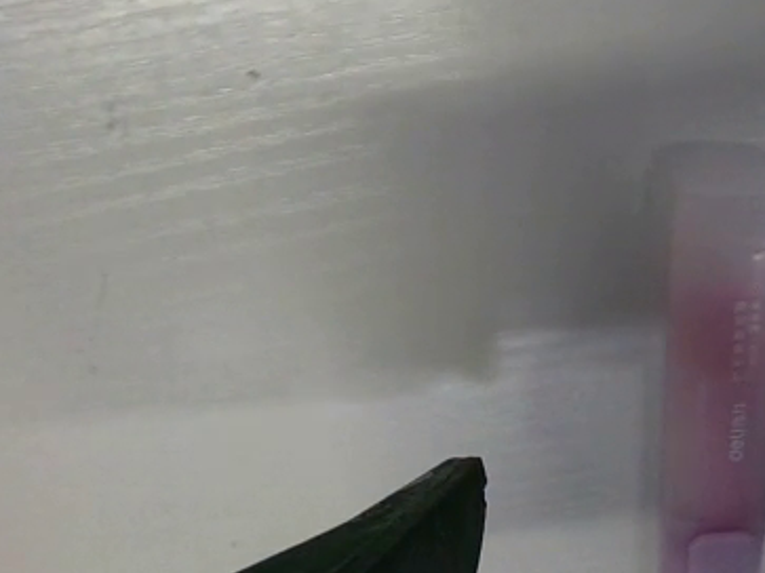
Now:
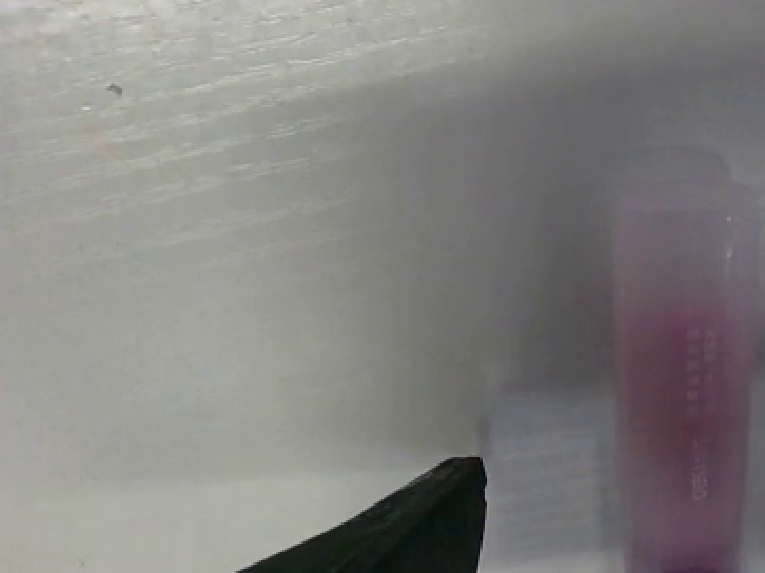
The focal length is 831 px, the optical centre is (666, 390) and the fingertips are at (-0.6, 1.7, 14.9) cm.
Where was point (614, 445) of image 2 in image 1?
[657, 409]
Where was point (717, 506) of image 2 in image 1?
[751, 467]
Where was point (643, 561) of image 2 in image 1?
[680, 518]
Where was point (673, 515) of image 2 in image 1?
[711, 474]
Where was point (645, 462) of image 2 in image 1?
[689, 426]
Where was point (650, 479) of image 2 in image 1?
[691, 441]
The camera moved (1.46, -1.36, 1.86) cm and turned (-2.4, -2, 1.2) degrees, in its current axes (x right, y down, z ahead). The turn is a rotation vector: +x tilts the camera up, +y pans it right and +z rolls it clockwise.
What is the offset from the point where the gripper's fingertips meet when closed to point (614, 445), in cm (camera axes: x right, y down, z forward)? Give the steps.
In image 1: (657, 409)
Lens distortion: small
With the camera's turn undone = (657, 409) rotated by (2.4, 2, -1.2) degrees = (686, 374)
Shift in x = 686 - 614 = 72 px
Pixels from centre = 686 - 666 = 20 px
Depth = (focal length * move right - pixels from centre * move ahead) / shift = (831 * 1.46 - 20 * 1.86) / 72 = (1213.26 - 37.2) / 72 = 1176.06 / 72 = 16.3 cm
Right of the camera = (x - centre x) * depth / focal length = (614 - 666) * 16.3 / 831 = -1.0 cm
Down from the camera = (y - centre y) * depth / focal length = (445 - 390) * 16.3 / 831 = 1.1 cm
From the fingertips = (right, down, depth) - fingertips = (-1.0, 1.1, 16.3) - (-0.6, 1.7, 14.9) = (-0.4, -0.6, 1.4) cm
If I closed now, would that point be between the fingertips? maybe
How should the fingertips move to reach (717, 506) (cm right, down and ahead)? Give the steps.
In image 1: (751, 467)
Lens distortion: small
With the camera's turn undone = (751, 467) rotated by (2.4, 2, -1.2) degrees = (781, 430)
Shift in y = 430 - 506 = -76 px
Pixels from centre = 430 - 390 = 40 px
Depth = (focal length * move down - pixels from centre * move ahead) / shift = (831 * (-1.36) - 40 * 1.86) / (-76) = (-1130.16 - 74.4) / (-76) = -1204.56 / (-76) = 15.8 cm
Right of the camera = (x - centre x) * depth / focal length = (717 - 666) * 15.8 / 831 = 1.0 cm
Down from the camera = (y - centre y) * depth / focal length = (506 - 390) * 15.8 / 831 = 2.2 cm
From the fingertips = (right, down, depth) - fingertips = (1.0, 2.2, 15.8) - (-0.6, 1.7, 14.9) = (1.6, 0.5, 0.9) cm
If I closed now, would that point be between the fingertips? maybe
